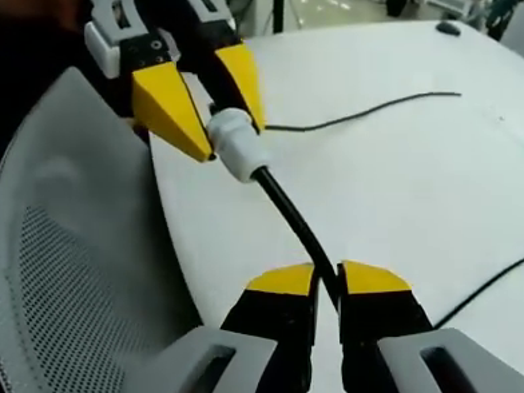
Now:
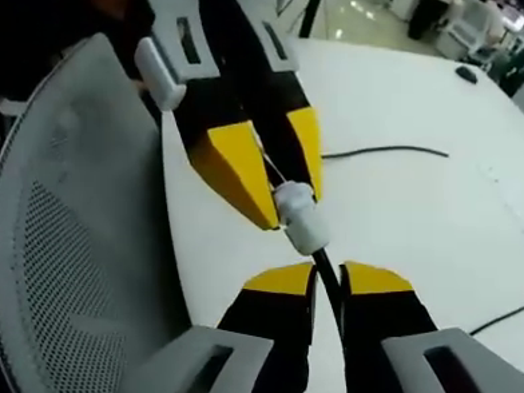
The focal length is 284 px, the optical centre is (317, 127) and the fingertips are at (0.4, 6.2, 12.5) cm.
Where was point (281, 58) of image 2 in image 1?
[211, 11]
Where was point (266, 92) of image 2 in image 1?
[200, 44]
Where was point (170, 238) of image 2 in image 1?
[173, 244]
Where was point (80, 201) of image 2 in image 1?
[76, 218]
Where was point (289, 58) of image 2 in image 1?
[220, 12]
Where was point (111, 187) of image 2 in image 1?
[105, 202]
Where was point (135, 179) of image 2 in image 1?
[131, 195]
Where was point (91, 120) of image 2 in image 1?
[77, 144]
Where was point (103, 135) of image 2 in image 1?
[91, 156]
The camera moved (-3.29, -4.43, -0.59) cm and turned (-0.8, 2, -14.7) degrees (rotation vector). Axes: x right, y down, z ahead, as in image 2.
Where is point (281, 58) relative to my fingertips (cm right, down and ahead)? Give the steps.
In image 1: (211, 11)
Lens distortion: too large to triangulate
Depth by eye ≈ 14.6 cm
Right of the camera = (x − centre x) × depth ÷ focal length = (281 − 317) × 14.6 ÷ 284 = -1.9 cm
Down from the camera = (y − centre y) × depth ÷ focal length = (58 − 127) × 14.6 ÷ 284 = -3.5 cm
Offset = (right, down, depth) − fingertips = (-1.9, -3.5, 14.6) − (0.4, 6.2, 12.5) = (-2.3, -9.7, 2.1) cm
Would closing now pinch that exact spot? no
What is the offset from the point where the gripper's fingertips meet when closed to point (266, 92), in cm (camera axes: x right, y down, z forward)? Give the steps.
In image 1: (200, 44)
Lens distortion: too large to triangulate
Depth by eye ≈ 13.6 cm
Right of the camera = (x − centre x) × depth ÷ focal length = (266 − 317) × 13.6 ÷ 284 = -2.4 cm
Down from the camera = (y − centre y) × depth ÷ focal length = (92 − 127) × 13.6 ÷ 284 = -1.7 cm
Offset = (right, down, depth) − fingertips = (-2.4, -1.7, 13.6) − (0.4, 6.2, 12.5) = (-2.8, -7.9, 1.1) cm
Would closing now pinch that exact spot? no
